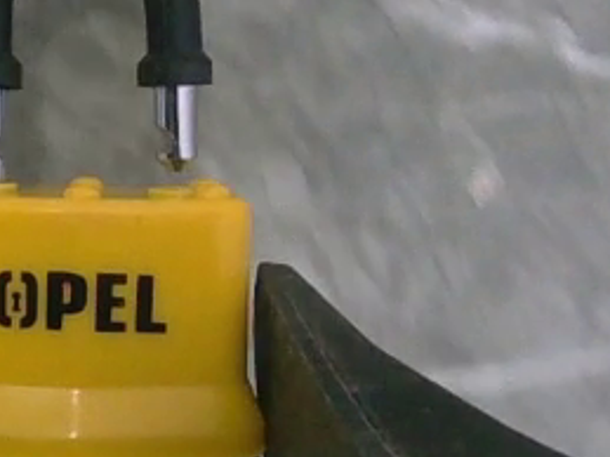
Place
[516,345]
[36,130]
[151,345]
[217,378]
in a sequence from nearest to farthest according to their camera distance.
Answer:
1. [217,378]
2. [151,345]
3. [36,130]
4. [516,345]

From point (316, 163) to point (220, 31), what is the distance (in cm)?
2.6

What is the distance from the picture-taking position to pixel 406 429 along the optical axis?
0.090 meters

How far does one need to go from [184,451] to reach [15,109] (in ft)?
0.216

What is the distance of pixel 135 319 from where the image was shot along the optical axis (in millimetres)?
125

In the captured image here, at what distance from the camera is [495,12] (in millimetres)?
164

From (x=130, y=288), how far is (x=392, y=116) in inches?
2.37

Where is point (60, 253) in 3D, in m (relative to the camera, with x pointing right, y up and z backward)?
(-0.030, -0.003, -0.123)

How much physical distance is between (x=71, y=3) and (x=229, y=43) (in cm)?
2.6

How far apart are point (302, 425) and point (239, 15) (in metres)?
0.086

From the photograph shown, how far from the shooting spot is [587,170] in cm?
17.3

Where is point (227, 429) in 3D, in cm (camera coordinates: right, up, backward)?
(-0.7, -1.7, -8.8)

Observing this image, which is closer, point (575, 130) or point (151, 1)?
point (151, 1)

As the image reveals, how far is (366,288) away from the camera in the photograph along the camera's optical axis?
0.572 feet

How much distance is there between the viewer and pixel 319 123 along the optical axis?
165 mm

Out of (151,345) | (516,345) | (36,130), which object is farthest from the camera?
(516,345)

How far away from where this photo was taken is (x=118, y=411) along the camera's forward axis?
12.3 centimetres

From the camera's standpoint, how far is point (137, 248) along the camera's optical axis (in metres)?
0.125

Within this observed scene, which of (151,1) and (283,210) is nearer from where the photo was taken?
(151,1)

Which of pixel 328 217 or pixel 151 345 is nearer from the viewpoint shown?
pixel 151 345

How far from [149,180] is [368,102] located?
3.7 cm

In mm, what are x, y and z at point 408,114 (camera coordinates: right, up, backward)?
(16, 18, -167)

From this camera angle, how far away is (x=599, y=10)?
0.545 ft
